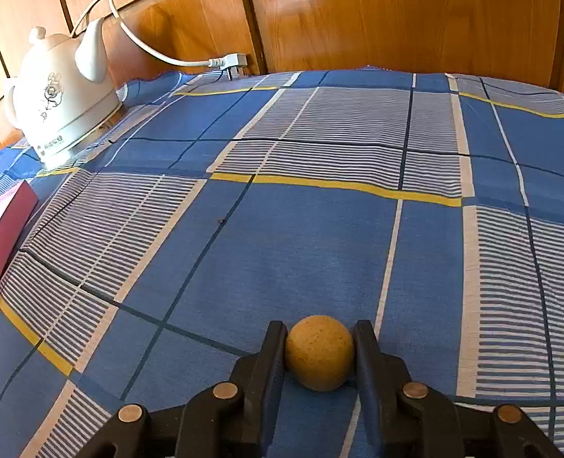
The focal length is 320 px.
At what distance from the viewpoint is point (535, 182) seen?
0.502 feet

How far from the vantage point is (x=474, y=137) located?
195 mm

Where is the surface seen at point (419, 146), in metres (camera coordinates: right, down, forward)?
(0.093, -0.058, 0.198)

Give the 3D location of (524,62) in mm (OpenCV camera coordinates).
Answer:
(276, -206, 253)

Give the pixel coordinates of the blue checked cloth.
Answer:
[377,248]

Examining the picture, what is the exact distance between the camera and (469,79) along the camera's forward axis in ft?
0.870

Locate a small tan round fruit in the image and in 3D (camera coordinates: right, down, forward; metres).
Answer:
(319, 353), at (0.012, 0.042, 0.100)

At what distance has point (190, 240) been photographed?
178 millimetres

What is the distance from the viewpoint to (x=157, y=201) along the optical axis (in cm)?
21.2

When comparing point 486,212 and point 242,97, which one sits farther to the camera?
point 242,97

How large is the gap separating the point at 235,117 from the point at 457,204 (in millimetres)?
211

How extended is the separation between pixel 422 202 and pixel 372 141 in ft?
0.231

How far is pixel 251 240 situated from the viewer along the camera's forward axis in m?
0.168

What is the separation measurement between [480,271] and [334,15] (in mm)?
336

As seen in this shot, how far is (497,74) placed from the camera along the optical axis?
0.921ft

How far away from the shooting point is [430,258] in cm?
13.6

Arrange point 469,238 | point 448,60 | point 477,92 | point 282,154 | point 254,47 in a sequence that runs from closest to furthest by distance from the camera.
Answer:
point 469,238 → point 282,154 → point 477,92 → point 448,60 → point 254,47

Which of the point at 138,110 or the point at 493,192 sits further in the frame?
the point at 138,110

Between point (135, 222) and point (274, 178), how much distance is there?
0.100m
